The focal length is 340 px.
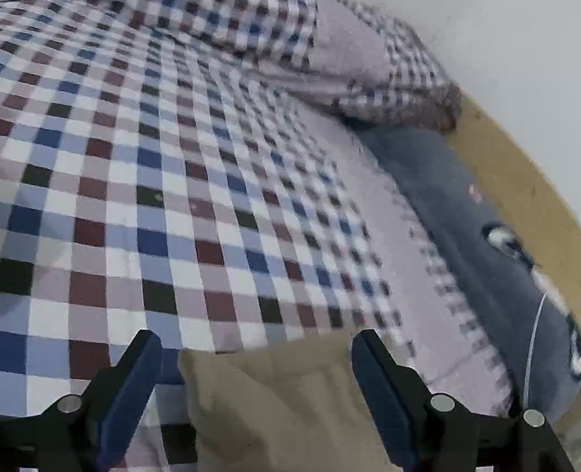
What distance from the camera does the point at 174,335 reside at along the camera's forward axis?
0.665 ft

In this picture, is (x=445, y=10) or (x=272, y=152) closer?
(x=272, y=152)

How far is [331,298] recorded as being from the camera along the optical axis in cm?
35.9

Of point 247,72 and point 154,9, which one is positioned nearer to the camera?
point 154,9

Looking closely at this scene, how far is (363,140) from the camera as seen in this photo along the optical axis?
3.242 feet

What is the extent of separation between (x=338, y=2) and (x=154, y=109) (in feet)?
2.33

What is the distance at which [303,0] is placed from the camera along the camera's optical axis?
0.62 meters

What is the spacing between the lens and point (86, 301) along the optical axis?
0.574ft

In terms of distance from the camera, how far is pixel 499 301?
2.089 feet

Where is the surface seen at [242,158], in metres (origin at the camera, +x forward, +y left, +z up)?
(0.408, 0.058, 0.096)

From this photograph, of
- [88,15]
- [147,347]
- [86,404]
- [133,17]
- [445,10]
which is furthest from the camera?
[445,10]

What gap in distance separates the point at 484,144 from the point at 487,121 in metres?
0.09

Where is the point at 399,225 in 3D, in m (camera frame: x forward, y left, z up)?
(0.695, -0.231, 0.022)

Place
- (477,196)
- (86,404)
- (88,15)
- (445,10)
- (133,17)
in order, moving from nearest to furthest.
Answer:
(86,404), (88,15), (133,17), (477,196), (445,10)

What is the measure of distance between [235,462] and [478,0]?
69.78 inches

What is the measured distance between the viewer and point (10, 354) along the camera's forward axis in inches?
4.87

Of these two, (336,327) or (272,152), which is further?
(272,152)

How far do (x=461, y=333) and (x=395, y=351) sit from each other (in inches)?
11.47

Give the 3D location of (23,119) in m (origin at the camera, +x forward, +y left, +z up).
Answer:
(0.221, 0.236, 0.110)

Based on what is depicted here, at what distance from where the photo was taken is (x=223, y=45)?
1.939 ft

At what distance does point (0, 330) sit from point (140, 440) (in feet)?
0.32

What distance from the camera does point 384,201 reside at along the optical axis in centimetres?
71.2

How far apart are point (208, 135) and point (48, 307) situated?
288mm
